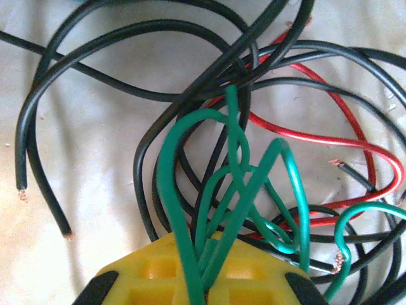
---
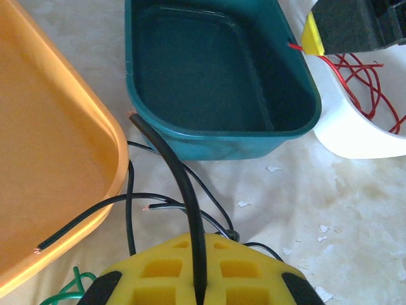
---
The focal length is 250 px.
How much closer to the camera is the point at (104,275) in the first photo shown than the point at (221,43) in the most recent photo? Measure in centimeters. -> 25.3
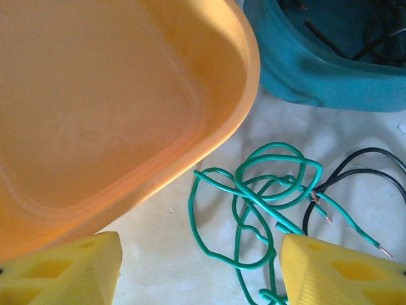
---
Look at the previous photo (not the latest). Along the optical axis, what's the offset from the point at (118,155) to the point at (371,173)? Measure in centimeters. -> 12.5
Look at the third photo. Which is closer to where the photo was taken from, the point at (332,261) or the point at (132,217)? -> point at (332,261)
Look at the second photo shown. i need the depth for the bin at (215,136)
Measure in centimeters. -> 17.1
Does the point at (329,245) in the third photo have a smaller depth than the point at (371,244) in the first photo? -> yes
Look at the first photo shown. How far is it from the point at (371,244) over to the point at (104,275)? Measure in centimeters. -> 12.1
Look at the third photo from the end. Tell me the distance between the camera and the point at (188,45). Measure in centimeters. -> 11.5
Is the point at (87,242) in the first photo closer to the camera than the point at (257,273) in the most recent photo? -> yes
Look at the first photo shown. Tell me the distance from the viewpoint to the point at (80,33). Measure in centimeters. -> 10.7
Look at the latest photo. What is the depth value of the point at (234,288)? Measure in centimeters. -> 14.7
